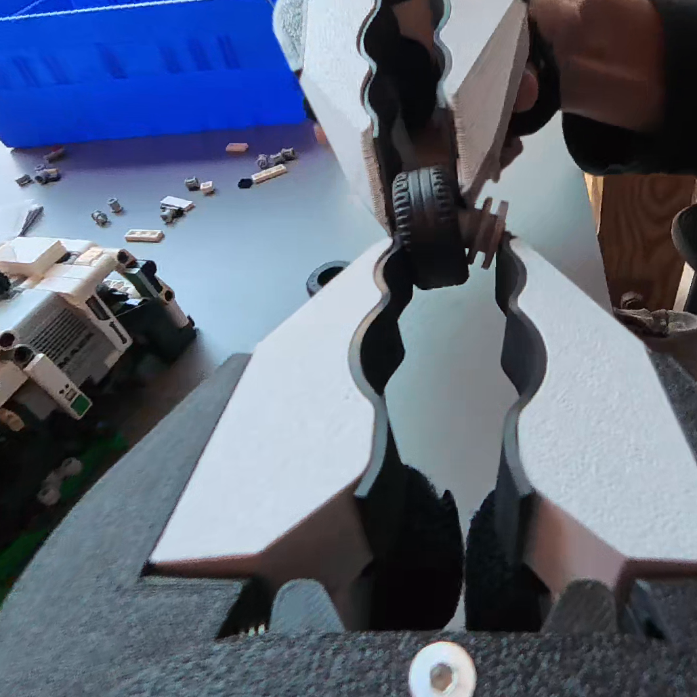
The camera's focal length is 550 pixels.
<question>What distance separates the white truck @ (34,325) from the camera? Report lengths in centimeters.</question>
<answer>24</answer>
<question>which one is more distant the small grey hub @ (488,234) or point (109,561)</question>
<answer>small grey hub @ (488,234)</answer>
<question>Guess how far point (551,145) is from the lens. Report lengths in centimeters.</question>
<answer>35</answer>
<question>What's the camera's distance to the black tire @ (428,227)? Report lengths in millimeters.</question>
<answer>121</answer>
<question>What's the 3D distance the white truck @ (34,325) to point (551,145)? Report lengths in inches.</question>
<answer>12</answer>
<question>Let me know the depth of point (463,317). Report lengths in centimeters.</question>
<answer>27</answer>
